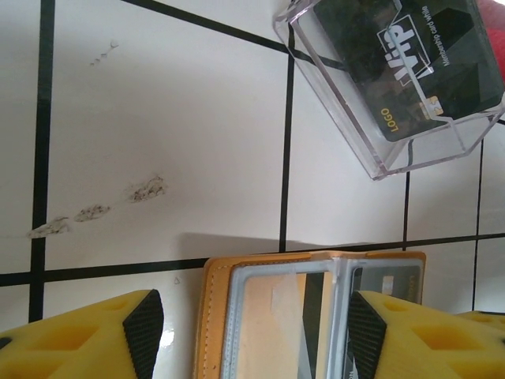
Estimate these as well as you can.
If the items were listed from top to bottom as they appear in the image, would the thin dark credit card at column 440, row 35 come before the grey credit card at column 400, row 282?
Yes.
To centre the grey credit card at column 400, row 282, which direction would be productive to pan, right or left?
Right.
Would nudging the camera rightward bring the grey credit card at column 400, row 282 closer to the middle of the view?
Yes.
